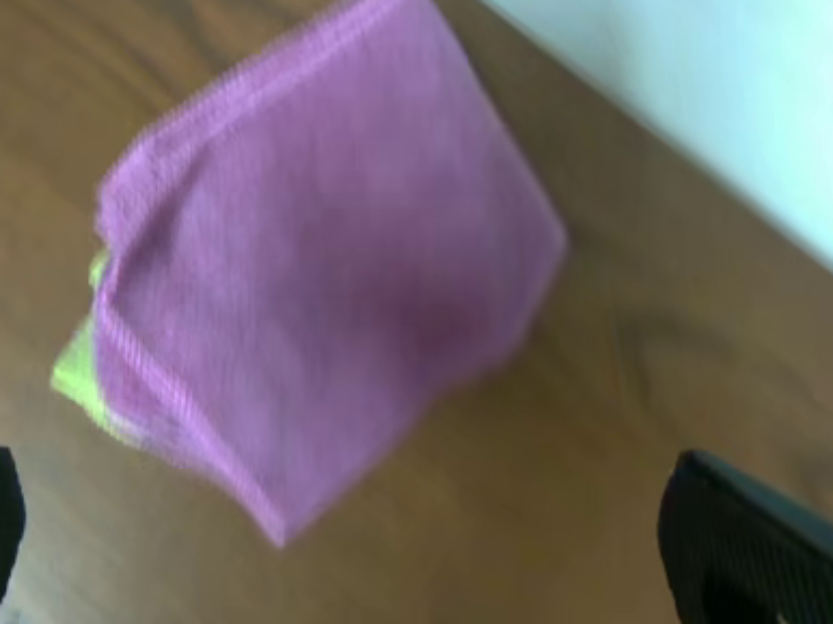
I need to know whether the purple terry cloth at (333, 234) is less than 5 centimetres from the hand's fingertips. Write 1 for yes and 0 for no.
0
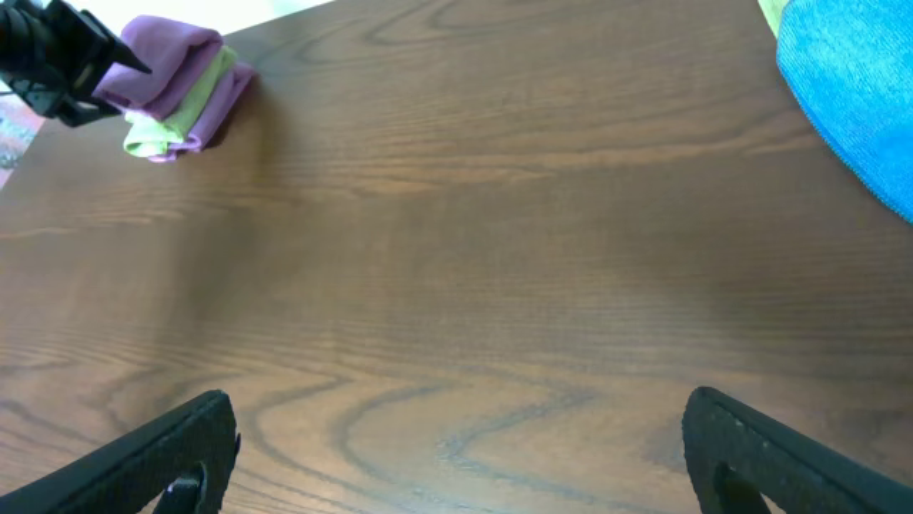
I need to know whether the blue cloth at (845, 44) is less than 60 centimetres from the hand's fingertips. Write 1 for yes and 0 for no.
1
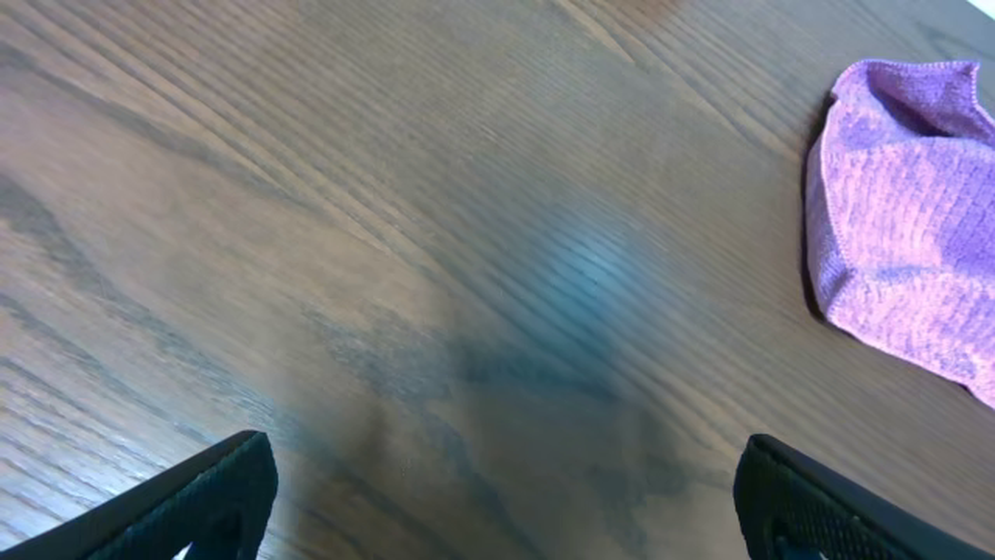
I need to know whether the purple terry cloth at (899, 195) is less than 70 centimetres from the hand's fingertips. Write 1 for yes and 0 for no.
1
